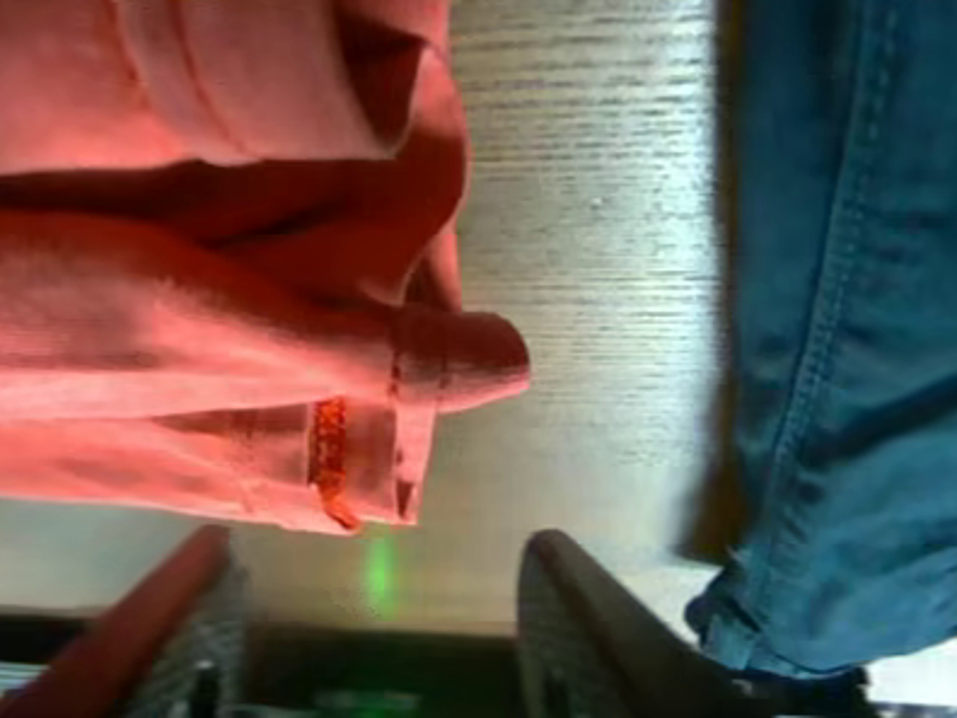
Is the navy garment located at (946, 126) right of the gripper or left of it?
My answer: right.

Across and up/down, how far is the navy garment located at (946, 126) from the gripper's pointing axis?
Move the gripper 5.7 cm to the right and 5.3 cm up.

